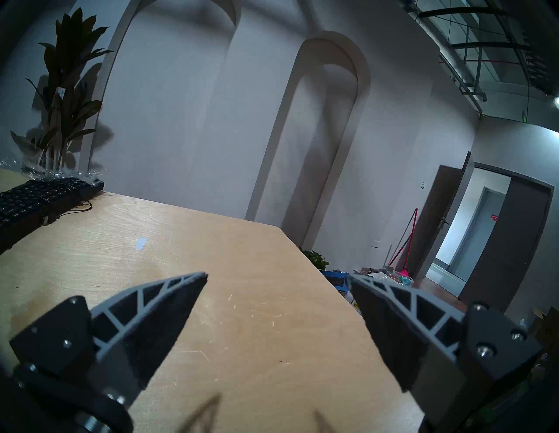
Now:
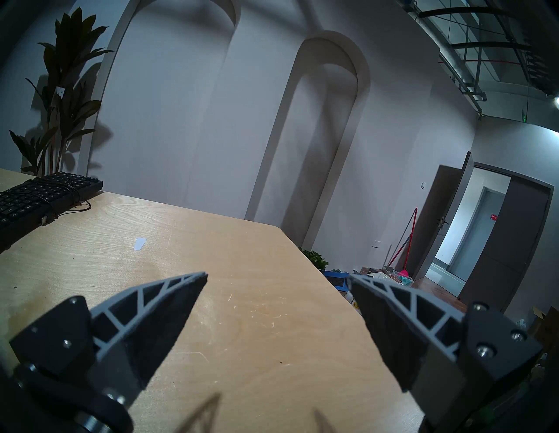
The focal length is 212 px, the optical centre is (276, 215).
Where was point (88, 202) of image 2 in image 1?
[90, 202]
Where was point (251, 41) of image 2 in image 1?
[252, 42]
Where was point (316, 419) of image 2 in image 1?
[315, 418]
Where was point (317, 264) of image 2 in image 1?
[317, 264]
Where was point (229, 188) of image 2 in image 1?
[229, 188]
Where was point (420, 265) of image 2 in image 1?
[420, 265]
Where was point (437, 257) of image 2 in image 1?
[437, 257]
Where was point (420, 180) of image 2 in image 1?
[420, 180]
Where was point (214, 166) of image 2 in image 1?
[214, 167]
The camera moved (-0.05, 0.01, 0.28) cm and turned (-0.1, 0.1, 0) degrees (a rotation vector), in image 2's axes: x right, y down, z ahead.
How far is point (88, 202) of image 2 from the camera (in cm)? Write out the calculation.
Match in image 1: (90, 202)
Lens distortion: too large to triangulate
Depth ≈ 40.4 cm
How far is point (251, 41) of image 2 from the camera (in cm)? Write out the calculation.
Match in image 1: (252, 42)
Lens distortion: too large to triangulate
Depth ≈ 138.4 cm
